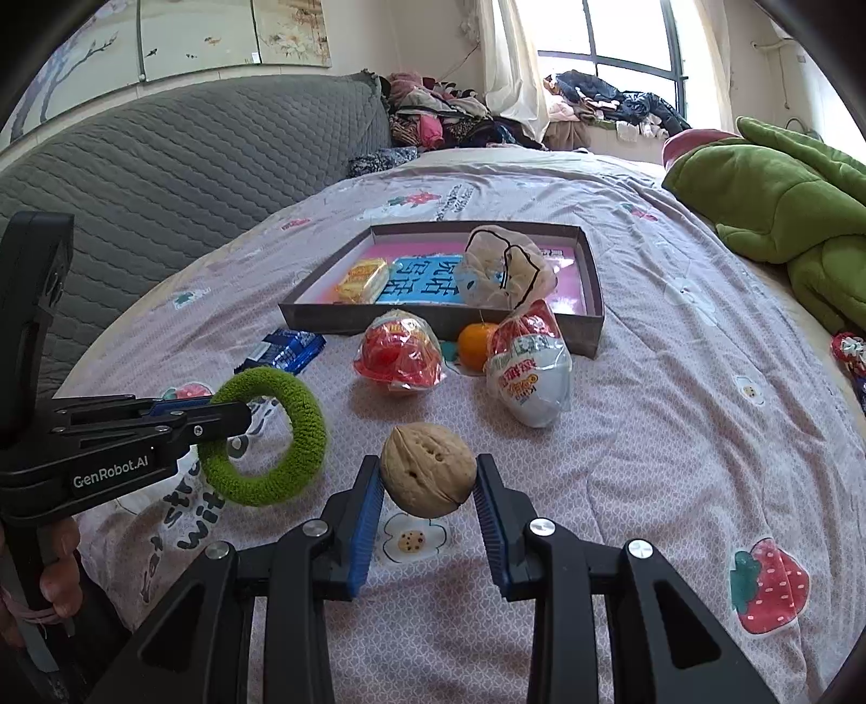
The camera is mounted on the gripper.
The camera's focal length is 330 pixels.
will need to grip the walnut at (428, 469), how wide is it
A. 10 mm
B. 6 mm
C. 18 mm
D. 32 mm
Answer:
D. 32 mm
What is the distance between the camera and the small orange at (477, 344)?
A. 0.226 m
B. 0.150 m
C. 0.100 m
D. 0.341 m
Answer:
A. 0.226 m
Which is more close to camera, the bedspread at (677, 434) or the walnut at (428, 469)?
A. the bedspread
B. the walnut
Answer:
B. the walnut
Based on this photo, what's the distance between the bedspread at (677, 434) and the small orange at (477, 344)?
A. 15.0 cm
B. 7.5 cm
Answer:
A. 15.0 cm
